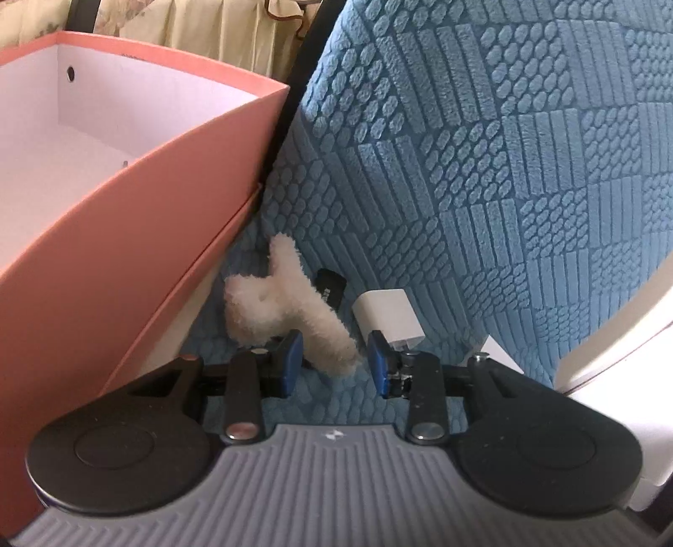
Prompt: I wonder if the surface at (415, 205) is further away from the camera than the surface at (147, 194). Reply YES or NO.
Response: YES

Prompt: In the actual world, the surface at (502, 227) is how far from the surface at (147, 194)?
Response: Around 0.23 metres, point to point.

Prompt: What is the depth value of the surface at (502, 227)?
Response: It's roughly 0.22 metres from the lens.

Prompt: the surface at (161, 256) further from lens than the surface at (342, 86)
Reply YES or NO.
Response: NO

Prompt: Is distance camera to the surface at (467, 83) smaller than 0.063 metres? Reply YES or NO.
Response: NO

